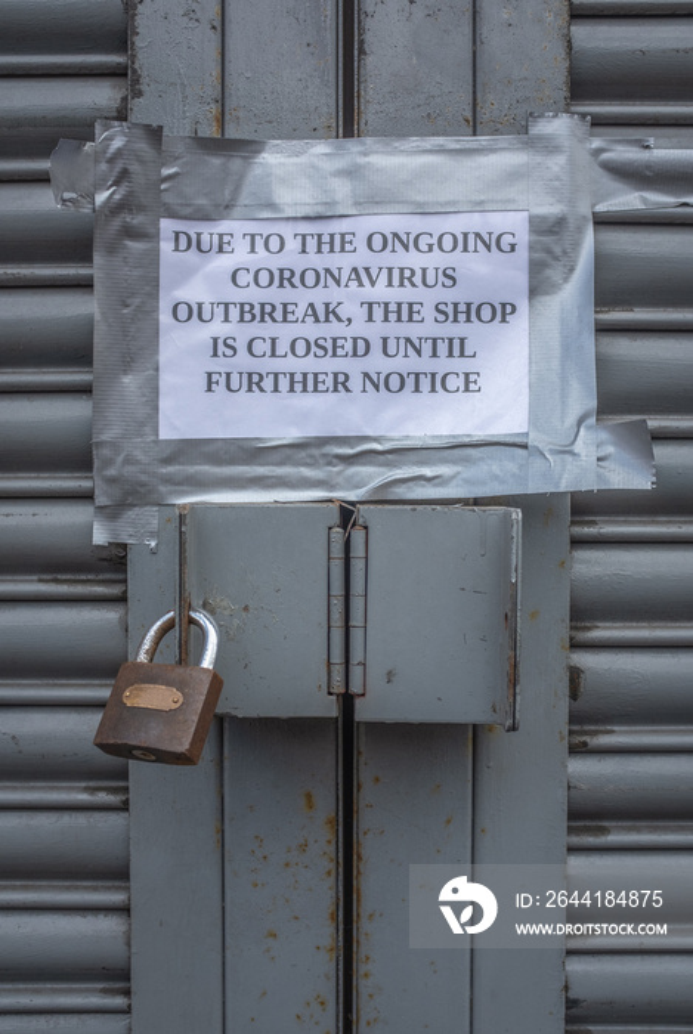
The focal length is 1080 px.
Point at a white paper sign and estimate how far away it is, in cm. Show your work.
Position in the image: (343, 327)
Endpoints: (160, 333), (526, 318)
Size in the image = √((526 − 160)² + (333 − 318)²) = 366 px
Real size ≈ 28.7 cm
Depth = focal length × real size / size in the image = 1080 × 28.7 / 366 = 84.7 cm
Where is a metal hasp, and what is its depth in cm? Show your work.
Position in the image: (362, 609)
Endpoints: (191, 588), (516, 630)
Size in the image = √((516 − 191)² + (630 − 588)²) = 328 px
Real size ≈ 24.0 cm
Depth = focal length × real size / size in the image = 1080 × 24.0 / 328 = 79.0 cm
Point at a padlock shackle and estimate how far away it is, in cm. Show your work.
Position in the image: (170, 624)
Endpoints: (142, 640), (217, 634)
Size in the image = √((217 − 142)² + (640 − 634)²) = 75 px
Real size ≈ 5.3 cm
Depth = focal length × real size / size in the image = 1080 × 5.3 / 75 = 76.3 cm
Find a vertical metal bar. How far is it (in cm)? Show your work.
Position in the image: (358, 610)
Endpoints: (356, 694), (358, 528)
Size in the image = √((358 − 356)² + (694 − 528)²) = 166 px
Real size ≈ 12.2 cm
Depth = focal length × real size / size in the image = 1080 × 12.2 / 166 = 79.4 cm
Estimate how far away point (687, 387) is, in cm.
87.4
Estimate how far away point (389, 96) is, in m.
0.85
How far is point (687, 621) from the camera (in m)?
0.89
